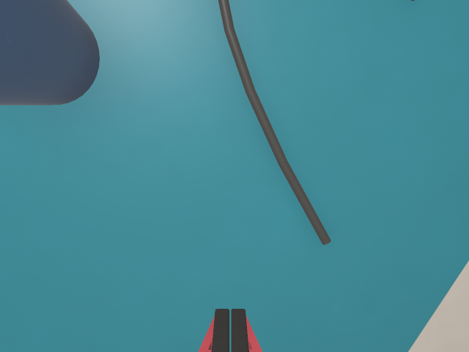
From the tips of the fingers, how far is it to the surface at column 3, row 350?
Roughly 173 millimeters.
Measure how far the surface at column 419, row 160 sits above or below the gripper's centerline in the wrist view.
Up: 72 millimeters.
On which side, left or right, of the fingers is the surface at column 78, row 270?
Left.
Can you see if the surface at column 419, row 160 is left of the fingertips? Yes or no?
No.
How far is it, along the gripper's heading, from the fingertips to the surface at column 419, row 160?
Roughly 56 millimeters.
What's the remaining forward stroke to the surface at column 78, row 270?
Roughly 56 millimeters.
